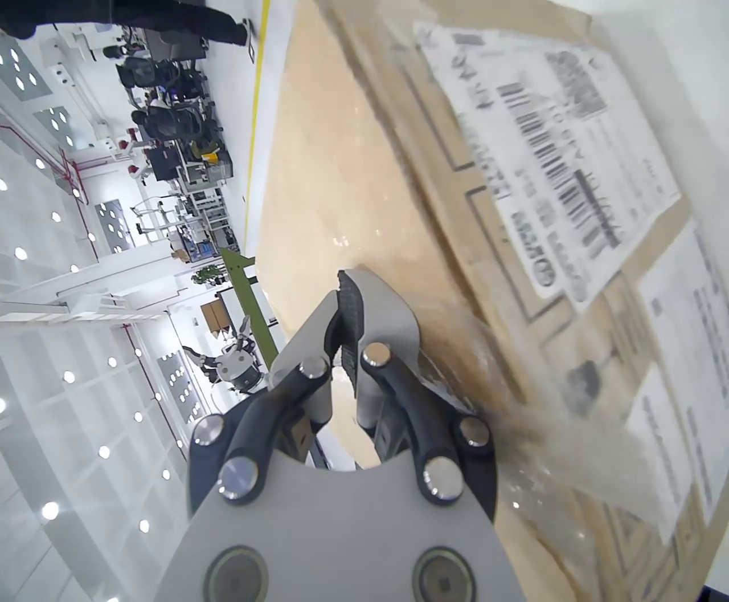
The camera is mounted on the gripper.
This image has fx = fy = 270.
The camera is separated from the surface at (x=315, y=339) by 10 cm.
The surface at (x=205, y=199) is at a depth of 511 cm.
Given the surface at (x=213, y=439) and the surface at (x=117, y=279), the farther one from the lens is the surface at (x=117, y=279).
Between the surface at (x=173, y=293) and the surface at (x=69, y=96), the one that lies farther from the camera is the surface at (x=173, y=293).
